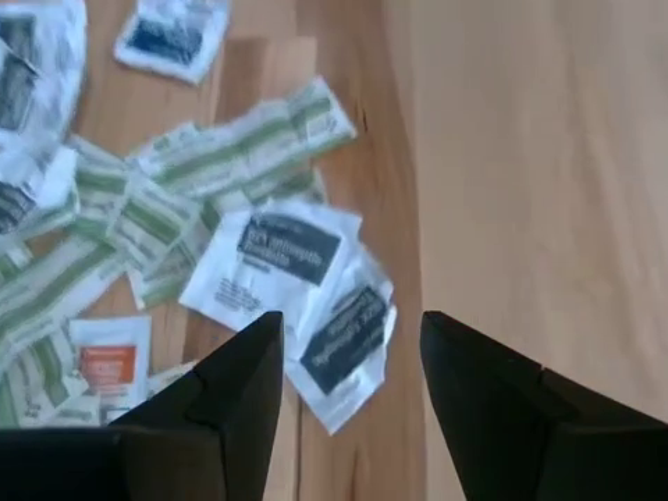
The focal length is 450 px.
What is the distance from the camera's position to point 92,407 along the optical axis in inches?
6.14

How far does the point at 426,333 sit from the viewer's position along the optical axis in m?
0.102

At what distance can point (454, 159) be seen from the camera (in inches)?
7.27

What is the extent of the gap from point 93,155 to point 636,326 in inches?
8.80

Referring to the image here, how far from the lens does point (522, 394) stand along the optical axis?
66 millimetres

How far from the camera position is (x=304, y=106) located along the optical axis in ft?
0.641

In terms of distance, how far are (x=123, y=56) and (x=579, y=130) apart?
0.682 feet

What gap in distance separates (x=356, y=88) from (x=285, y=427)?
14.2 centimetres

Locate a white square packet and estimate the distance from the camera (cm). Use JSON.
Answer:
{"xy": [280, 265], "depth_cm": 16.9}

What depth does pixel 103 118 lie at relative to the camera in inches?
7.89

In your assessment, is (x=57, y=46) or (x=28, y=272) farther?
(x=57, y=46)

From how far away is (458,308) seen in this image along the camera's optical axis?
165 millimetres

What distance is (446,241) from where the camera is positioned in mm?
173

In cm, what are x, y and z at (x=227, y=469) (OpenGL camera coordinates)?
(-1.5, -3.0, -6.1)

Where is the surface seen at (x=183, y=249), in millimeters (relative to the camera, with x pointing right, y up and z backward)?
(-59, 0, -174)

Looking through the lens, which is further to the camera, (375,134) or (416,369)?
(375,134)

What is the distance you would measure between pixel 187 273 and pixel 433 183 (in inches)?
4.06
